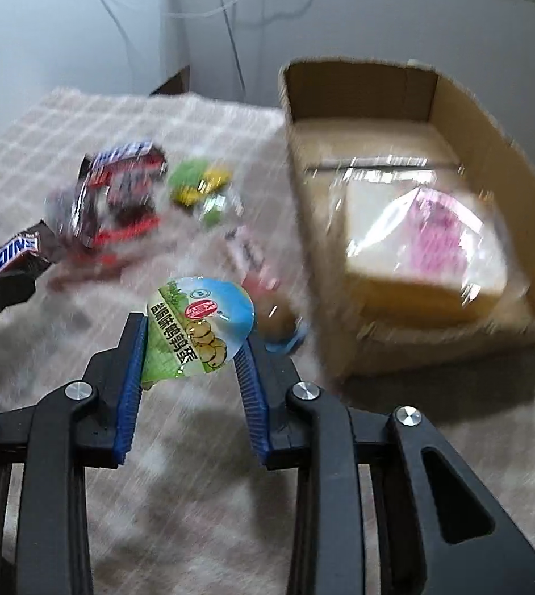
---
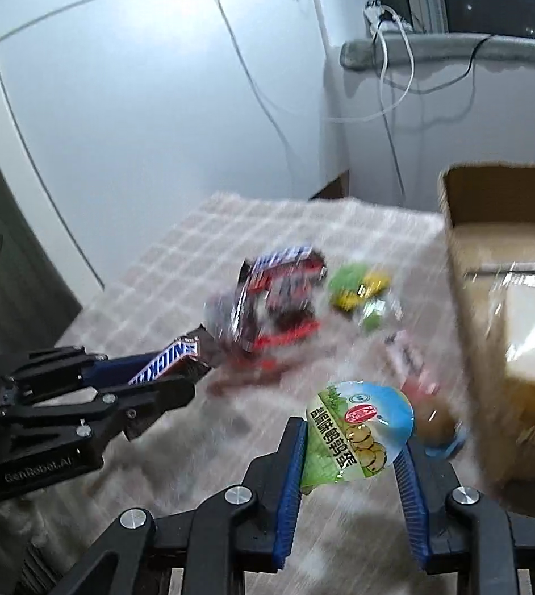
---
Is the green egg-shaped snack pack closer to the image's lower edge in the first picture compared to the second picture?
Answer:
no
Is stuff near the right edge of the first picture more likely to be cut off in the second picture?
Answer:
yes
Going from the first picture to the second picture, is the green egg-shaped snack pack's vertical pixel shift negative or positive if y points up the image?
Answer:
negative
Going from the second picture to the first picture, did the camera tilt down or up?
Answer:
down
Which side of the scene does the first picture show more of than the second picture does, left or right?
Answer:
right
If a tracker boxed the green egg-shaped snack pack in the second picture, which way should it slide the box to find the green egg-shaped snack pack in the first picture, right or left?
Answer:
left
